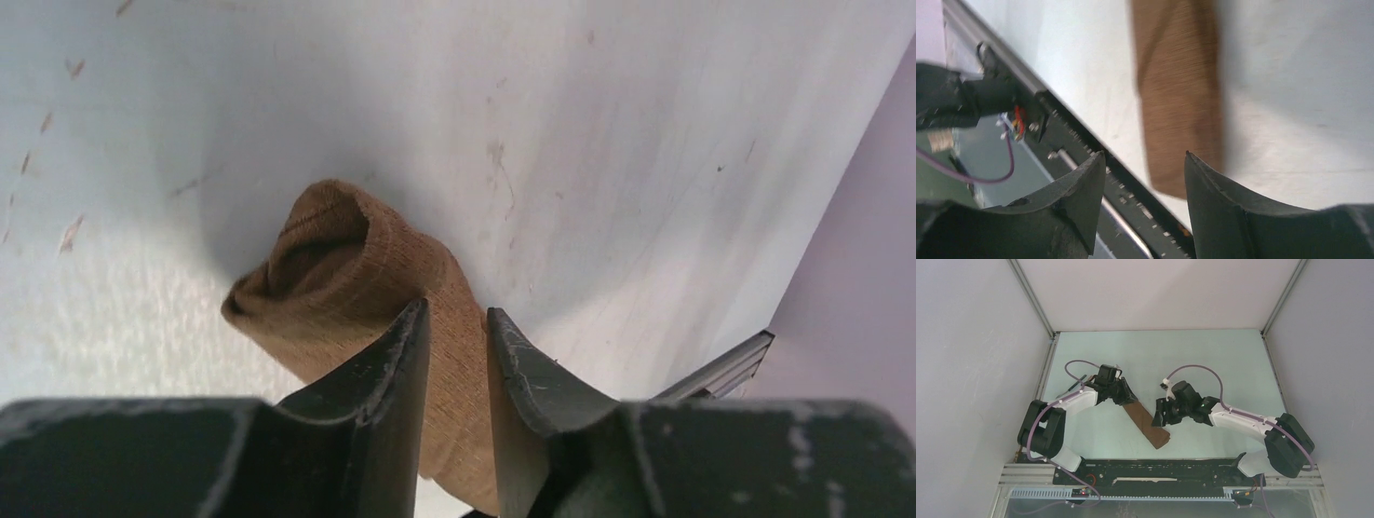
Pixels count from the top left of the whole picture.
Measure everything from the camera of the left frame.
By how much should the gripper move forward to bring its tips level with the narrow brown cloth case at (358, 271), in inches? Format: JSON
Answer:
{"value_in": 0.4}
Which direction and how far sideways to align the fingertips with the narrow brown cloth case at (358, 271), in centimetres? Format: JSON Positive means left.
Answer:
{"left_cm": 3.1}
